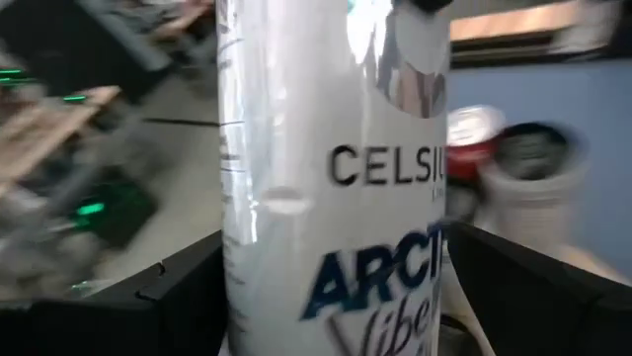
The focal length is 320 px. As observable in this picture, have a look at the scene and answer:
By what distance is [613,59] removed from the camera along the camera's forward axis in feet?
1.54

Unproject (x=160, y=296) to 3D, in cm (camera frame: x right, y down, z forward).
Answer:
(-3.0, 2.2, 5.9)

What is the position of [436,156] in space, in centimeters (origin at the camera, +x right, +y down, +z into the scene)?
(2.7, -0.6, 7.4)

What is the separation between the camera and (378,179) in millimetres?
67

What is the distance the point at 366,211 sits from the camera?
0.219 ft

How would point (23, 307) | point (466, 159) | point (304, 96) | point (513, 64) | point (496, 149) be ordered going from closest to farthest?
point (23, 307) < point (304, 96) < point (496, 149) < point (466, 159) < point (513, 64)

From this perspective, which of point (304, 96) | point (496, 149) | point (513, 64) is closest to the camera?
point (304, 96)

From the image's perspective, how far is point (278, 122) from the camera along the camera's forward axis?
0.209 feet

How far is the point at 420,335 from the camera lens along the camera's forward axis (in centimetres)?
7.7

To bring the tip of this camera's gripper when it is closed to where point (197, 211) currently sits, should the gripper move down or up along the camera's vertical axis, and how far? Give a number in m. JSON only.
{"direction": "down", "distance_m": 0.191}

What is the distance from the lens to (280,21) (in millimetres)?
61

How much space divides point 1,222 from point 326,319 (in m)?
2.58

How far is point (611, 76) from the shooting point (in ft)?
1.48

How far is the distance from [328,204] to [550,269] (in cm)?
5.2

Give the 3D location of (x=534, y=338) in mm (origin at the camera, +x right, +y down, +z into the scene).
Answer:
(47, 35, 70)

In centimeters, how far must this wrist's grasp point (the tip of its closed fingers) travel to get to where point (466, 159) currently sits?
21.4

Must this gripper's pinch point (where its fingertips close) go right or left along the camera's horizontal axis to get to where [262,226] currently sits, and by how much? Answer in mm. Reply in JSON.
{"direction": "left", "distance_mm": 22}

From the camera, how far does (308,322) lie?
0.07m

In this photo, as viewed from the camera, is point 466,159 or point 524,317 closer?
point 524,317

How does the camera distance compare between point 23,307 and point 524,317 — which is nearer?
point 23,307

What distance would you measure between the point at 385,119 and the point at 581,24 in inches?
24.13

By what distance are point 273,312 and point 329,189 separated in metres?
0.03

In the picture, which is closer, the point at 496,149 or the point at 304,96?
the point at 304,96

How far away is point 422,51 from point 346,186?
1.31 inches

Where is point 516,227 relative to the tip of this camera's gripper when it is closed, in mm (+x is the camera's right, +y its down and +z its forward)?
(139, 16, 129)

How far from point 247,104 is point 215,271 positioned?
4.3cm

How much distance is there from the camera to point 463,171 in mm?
286
